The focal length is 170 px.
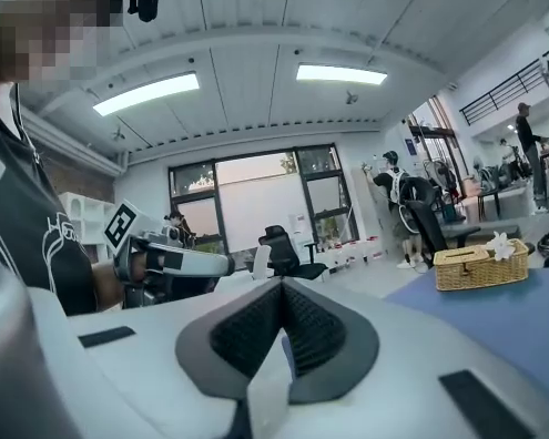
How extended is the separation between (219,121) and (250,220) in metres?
1.883

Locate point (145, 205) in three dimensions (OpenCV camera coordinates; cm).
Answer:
(-243.5, -20.3, 275.4)

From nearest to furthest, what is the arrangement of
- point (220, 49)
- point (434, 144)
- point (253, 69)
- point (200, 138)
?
point (220, 49) < point (253, 69) < point (200, 138) < point (434, 144)

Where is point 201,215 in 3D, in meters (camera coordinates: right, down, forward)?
(-1.448, -0.058, 3.189)

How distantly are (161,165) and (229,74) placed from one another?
2205 mm

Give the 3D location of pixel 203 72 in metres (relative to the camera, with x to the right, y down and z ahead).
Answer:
(-0.860, -1.665, 1.430)

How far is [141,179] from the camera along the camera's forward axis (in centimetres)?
277.1

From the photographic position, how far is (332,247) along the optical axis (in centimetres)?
312.5

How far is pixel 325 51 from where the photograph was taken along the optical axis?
4.384 feet

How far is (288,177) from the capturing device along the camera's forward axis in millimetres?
3352

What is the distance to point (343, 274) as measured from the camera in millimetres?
2725

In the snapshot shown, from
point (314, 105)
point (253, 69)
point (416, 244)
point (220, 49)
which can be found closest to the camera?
point (220, 49)

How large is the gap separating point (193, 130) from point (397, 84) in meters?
3.668

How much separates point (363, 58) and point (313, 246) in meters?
2.684

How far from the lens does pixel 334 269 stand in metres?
2.870

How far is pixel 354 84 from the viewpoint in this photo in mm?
1943

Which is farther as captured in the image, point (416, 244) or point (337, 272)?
point (337, 272)

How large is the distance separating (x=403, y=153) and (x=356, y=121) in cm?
147.0

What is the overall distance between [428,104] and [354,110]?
14.802 ft

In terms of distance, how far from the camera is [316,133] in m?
3.122

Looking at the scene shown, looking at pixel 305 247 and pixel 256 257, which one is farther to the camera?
pixel 305 247

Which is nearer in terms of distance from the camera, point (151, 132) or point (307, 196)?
point (151, 132)

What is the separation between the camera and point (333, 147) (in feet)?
11.346
